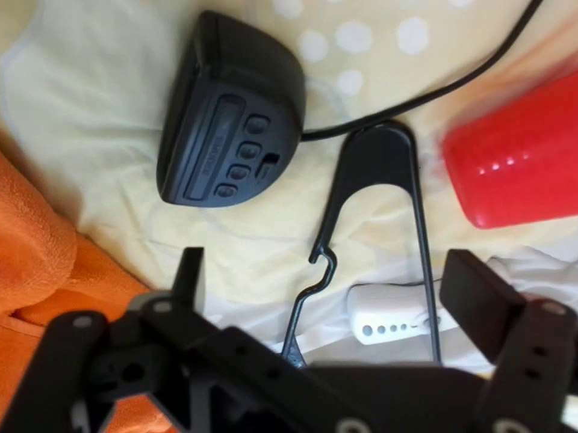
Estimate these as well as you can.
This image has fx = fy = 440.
1. open gripper how much for the white box?
~2.4in
2. Camera-to-black alarm clock range?
~8.1in
3. What distance is there between the white box at (392, 313) and the black alarm clock at (236, 132)?
~9.0in
4. Could you estimate how far the white box is from the camera?
~14.1in
